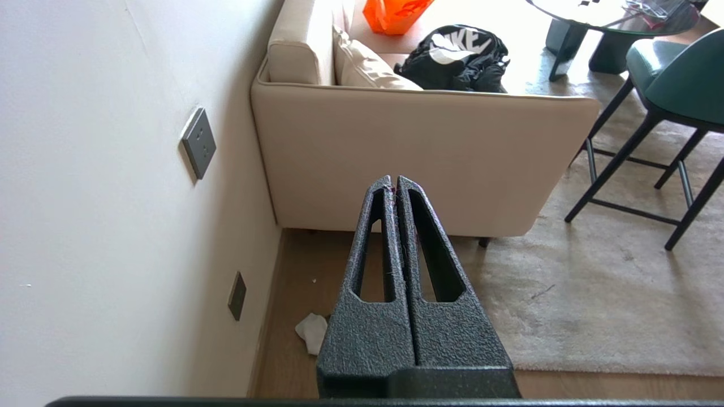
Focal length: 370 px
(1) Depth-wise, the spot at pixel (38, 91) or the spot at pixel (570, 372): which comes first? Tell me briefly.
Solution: The spot at pixel (38, 91) is in front.
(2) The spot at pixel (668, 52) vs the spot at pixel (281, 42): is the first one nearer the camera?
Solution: no
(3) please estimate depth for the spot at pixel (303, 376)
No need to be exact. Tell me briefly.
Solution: I'd estimate 107 centimeters.
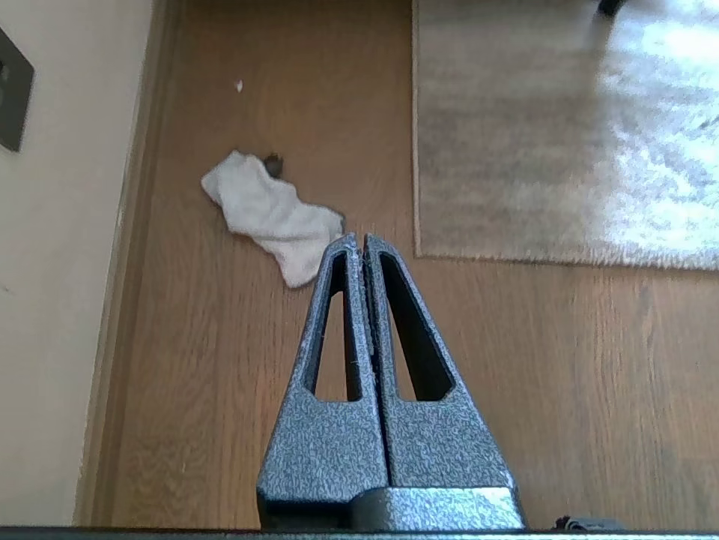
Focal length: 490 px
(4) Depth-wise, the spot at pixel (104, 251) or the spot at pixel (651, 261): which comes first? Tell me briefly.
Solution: The spot at pixel (104, 251) is in front.
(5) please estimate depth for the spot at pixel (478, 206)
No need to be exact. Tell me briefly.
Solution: I'd estimate 76 centimeters.
